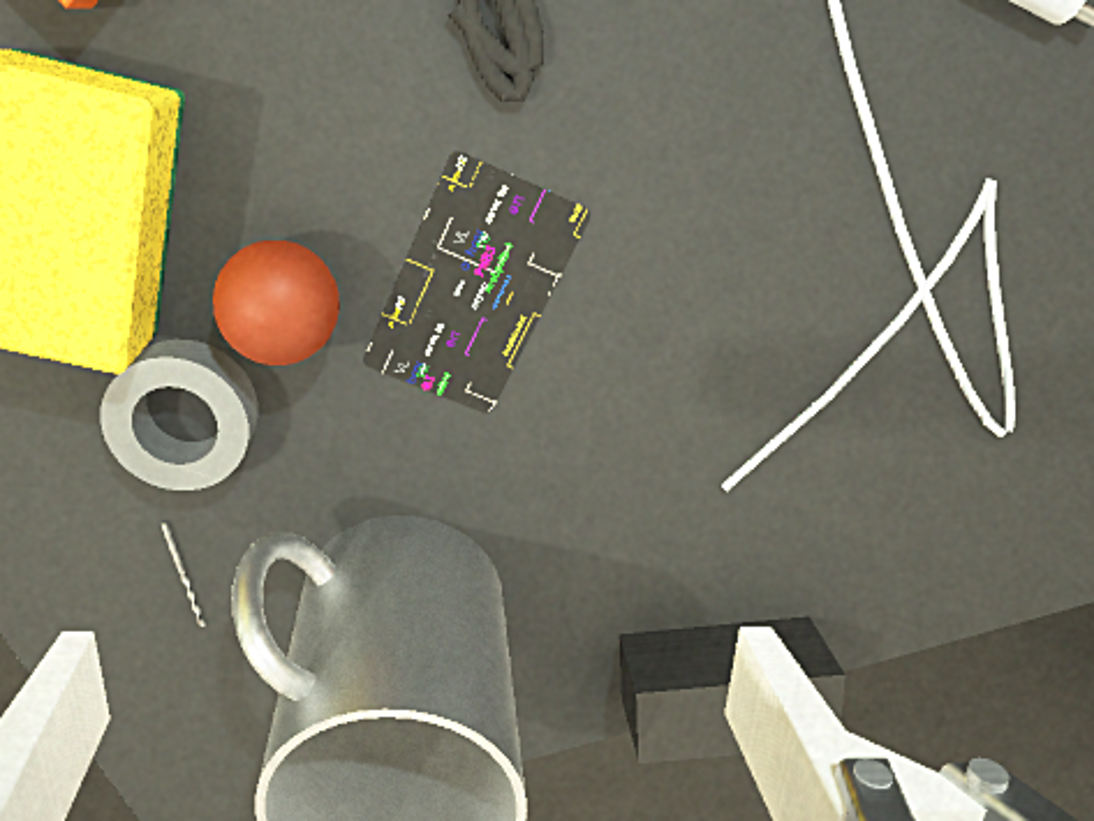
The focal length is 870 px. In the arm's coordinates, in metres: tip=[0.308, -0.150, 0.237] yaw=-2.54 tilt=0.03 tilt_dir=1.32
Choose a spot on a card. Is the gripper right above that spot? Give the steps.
Card: pixel (475, 283)
Spot straight below the gripper: (427, 315)
Offset right in the picture ≈ 0.017 m
Offset up in the picture ≈ 0.013 m
Picture right, in the arm's axes = (cos(yaw), sin(yaw)) = (cos(-2.54), sin(-2.54)) = (-0.824, -0.566)
Picture up, in the arm's axes = (-sin(yaw), cos(yaw)) = (0.566, -0.824)
Move = offset right × picture right + offset up × picture up = 0.017 × (-0.824, -0.566) + 0.013 × (0.566, -0.824) = (-0.007, -0.020) m
Goal = tip + move = (0.308, -0.150) + (-0.007, -0.020) = (0.301, -0.170) m
Distance to move = √((-0.007)² + (-0.020)²) = 0.021 m
Lined up (within 0.02 m)? 0.021 ≥ 0.02, so no
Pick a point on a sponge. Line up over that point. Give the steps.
Sponge: pixel (58, 206)
Spot straight below the gripper: (427, 315)
Offset right in the picture ≈ -0.113 m
Offset up in the picture ≈ 0.048 m
Picture right, in the arm's axes = (cos(yaw), sin(yaw)) = (cos(-2.54), sin(-2.54)) = (-0.824, -0.566)
Picture up, in the arm's axes = (-sin(yaw), cos(yaw)) = (0.566, -0.824)
Move = offset right × picture right + offset up × picture up = -0.113 × (-0.824, -0.566) + 0.048 × (0.566, -0.824) = (0.120, 0.024) m
Goal = tip + move = (0.308, -0.150) + (0.120, 0.024) = (0.428, -0.126) m
Distance to move = √(0.120² + 0.024²) = 0.122 m
Lined up already (within 0.02 m)? 0.122 ≥ 0.02, so no
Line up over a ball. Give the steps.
Ball: pixel (276, 301)
Spot straight below the gripper: (427, 315)
Offset right in the picture ≈ -0.048 m
Offset up in the picture ≈ 0.018 m
Picture right, in the arm's axes = (cos(yaw), sin(yaw)) = (cos(-2.54), sin(-2.54)) = (-0.824, -0.566)
Picture up, in the arm's axes = (-sin(yaw), cos(yaw)) = (0.566, -0.824)
Move = offset right × picture right + offset up × picture up = -0.048 × (-0.824, -0.566) + 0.018 × (0.566, -0.824) = (0.050, 0.012) m
Goal = tip + move = (0.308, -0.150) + (0.050, 0.012) = (0.358, -0.138) m
Distance to move = √(0.050² + 0.012²) = 0.051 m
Lined up already (within 0.02 m)? 0.051 ≥ 0.02, so no
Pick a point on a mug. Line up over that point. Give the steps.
Mug: pixel (387, 655)
Spot straight below the gripper: (427, 315)
Offset right in the picture ≈ -0.012 m
Offset up in the picture ≈ -0.086 m
Picture right, in the arm's axes = (cos(yaw), sin(yaw)) = (cos(-2.54), sin(-2.54)) = (-0.824, -0.566)
Picture up, in the arm's axes = (-sin(yaw), cos(yaw)) = (0.566, -0.824)
Move = offset right × picture right + offset up × picture up = -0.012 × (-0.824, -0.566) + (-0.086) × (0.566, -0.824) = (-0.039, 0.078) m
Goal = tip + move = (0.308, -0.150) + (-0.039, 0.078) = (0.269, -0.072) m
Distance to move = √((-0.039)² + 0.078²) = 0.087 m
Lined up already (within 0.02 m)? 0.087 ≥ 0.02, so no
